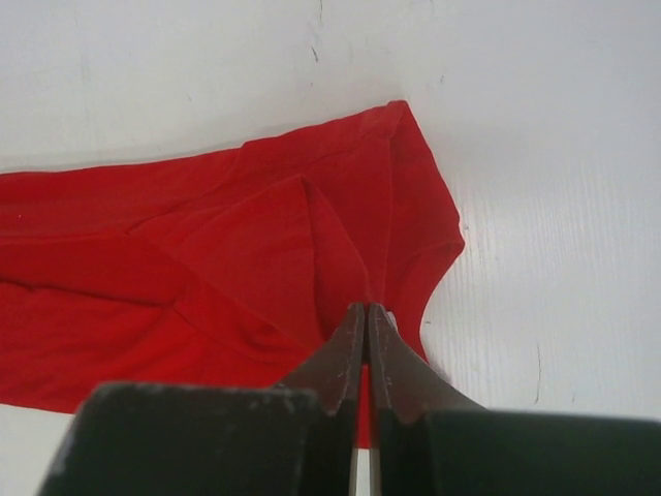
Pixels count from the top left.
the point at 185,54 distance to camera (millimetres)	328
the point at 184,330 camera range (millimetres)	376
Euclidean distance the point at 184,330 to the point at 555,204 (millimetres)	337
